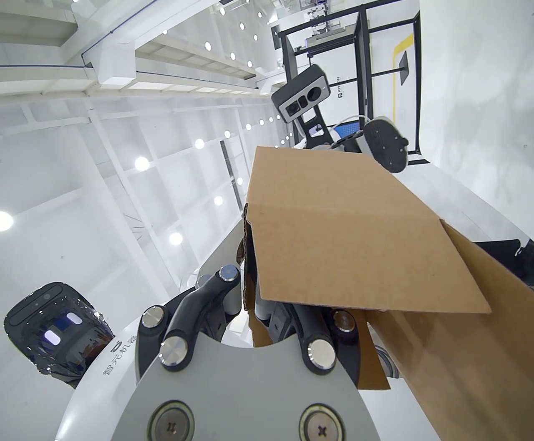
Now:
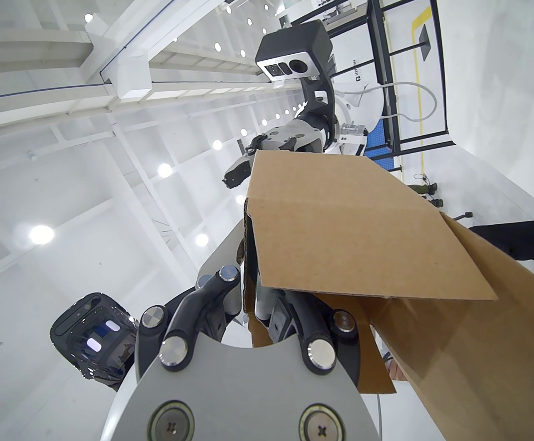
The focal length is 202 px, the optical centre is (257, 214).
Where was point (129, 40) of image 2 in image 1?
[117, 26]
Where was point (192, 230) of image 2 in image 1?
[166, 228]
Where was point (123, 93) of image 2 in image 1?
[104, 79]
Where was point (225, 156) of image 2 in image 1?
[206, 156]
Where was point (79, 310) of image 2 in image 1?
[37, 300]
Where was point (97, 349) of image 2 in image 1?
[56, 342]
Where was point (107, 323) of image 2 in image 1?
[69, 315]
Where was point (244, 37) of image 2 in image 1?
[235, 40]
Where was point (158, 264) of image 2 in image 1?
[126, 261]
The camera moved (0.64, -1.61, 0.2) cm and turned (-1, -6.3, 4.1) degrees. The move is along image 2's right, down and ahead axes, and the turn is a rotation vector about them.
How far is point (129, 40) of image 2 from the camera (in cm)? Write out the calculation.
Same point in image 1: (117, 26)
Lens distortion: too large to triangulate
Depth ≈ 271.1 cm
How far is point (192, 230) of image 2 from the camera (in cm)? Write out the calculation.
Same point in image 1: (166, 228)
Lens distortion: small
Without the rotation = (166, 228) rotated by (1, 6.3, -4.1) degrees = (193, 229)
Parallax in x = 193 − 192 = 1 px, too small to triangulate
Depth ≈ 405.6 cm
